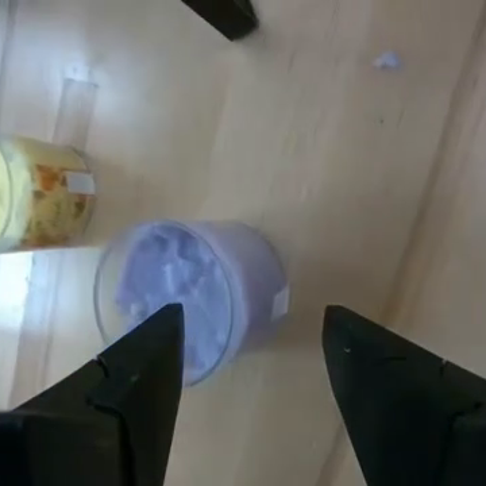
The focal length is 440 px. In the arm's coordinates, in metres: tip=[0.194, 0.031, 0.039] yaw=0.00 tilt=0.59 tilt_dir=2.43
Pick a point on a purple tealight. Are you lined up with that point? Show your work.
Purple tealight: at (184, 292)
Going straight down, the gripper lands at: (307, 305)
Error right in the picture ≈ -0.028 m
Error up in the picture ≈ 0.006 m
Picture right, in the arm's axes = (cos(yaw), sin(yaw)) = (cos(0.00), sin(0.00)) = (1.000, 0.000)
Picture up, in the arm's axes = (-sin(yaw), cos(yaw)) = (0.000, 1.000)
Move = error right × picture right + error up × picture up = -0.028 × (1.000, 0.000) + 0.006 × (0.000, 1.000) = (-0.028, 0.006) m
New position = tip + move = (0.194, 0.031) + (-0.028, 0.006) = (0.166, 0.037) m
Length of the move = √((-0.028)² + 0.006²) = 0.029 m
Lined up (within 0.02 m)? 0.029 ≥ 0.02, so no
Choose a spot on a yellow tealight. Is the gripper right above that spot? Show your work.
Yellow tealight: at (18, 189)
Going straight down, the gripper lands at: (307, 305)
Error right in the picture ≈ -0.100 m
Error up in the picture ≈ 0.043 m
Picture right, in the arm's axes = (cos(yaw), sin(yaw)) = (cos(0.00), sin(0.00)) = (1.000, 0.000)
Picture up, in the arm's axes = (-sin(yaw), cos(yaw)) = (0.000, 1.000)
Move = error right × picture right + error up × picture up = -0.100 × (1.000, 0.000) + 0.043 × (0.000, 1.000) = (-0.100, 0.043) m
New position = tip + move = (0.194, 0.031) + (-0.100, 0.043) = (0.094, 0.074) m
Length of the move = √((-0.100)² + 0.043²) = 0.109 m
Lined up (within 0.02 m)? 0.109 ≥ 0.02, so no
